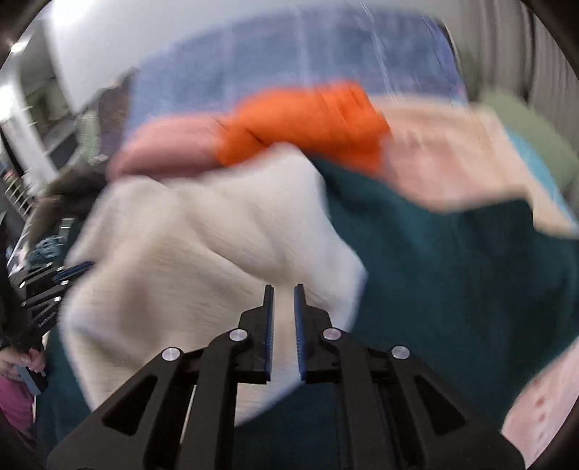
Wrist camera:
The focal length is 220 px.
Which is farther out, the point at (337, 124) or the point at (358, 249)?
Answer:
The point at (337, 124).
Say the depth of the point at (398, 193).
Answer:
8.6 inches.
Now determine: the point at (408, 382) or the point at (405, 174), which is farther from the camera?
Answer:
The point at (405, 174).
How far off is the point at (446, 173) from whoever took this picture?
Answer:
12.8 inches.
How long would a straight line from the point at (446, 173) to the point at (358, 249) be?
Answer:
11.9 inches.
